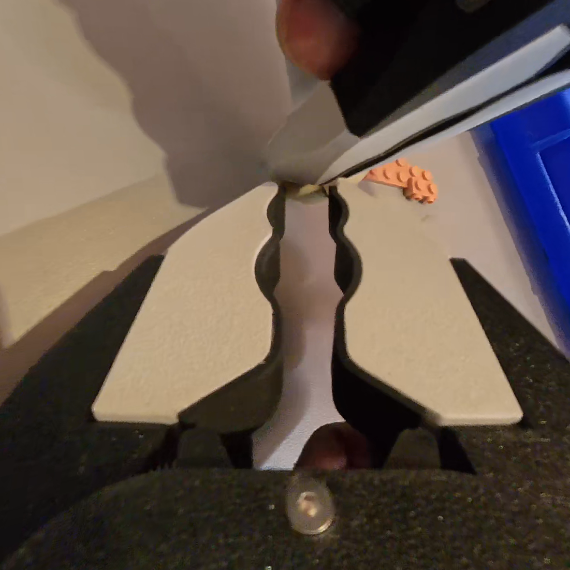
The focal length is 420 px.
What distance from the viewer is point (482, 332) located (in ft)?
0.26

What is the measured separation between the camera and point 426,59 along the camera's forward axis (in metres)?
0.06

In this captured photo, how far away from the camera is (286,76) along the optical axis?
0.17 m

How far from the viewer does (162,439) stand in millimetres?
67

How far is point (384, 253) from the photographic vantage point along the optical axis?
0.314 ft

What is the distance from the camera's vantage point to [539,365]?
7.3 cm

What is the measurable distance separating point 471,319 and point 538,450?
0.03 metres

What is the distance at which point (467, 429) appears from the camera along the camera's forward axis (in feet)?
0.21

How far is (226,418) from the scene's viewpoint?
7.4cm

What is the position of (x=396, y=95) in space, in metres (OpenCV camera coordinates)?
(0.020, -0.034, 0.069)

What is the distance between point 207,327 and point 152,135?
89 mm

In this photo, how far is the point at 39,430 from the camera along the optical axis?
6.7cm

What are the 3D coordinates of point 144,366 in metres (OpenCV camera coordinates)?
(-0.023, 0.012, 0.075)

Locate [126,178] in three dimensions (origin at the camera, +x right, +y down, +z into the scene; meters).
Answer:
(-0.051, -0.036, 0.134)

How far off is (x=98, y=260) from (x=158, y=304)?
0.177 feet
